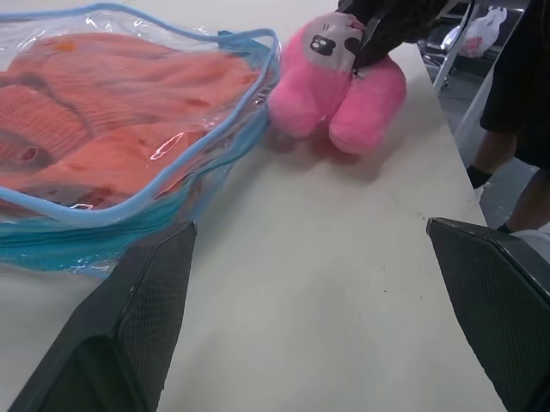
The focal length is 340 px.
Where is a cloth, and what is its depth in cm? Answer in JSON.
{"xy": [101, 109], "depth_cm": 17.3}
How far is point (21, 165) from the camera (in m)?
0.145
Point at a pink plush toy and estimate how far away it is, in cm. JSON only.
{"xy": [320, 87], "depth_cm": 19.9}
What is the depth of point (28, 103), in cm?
16.7
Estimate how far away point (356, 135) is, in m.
0.199
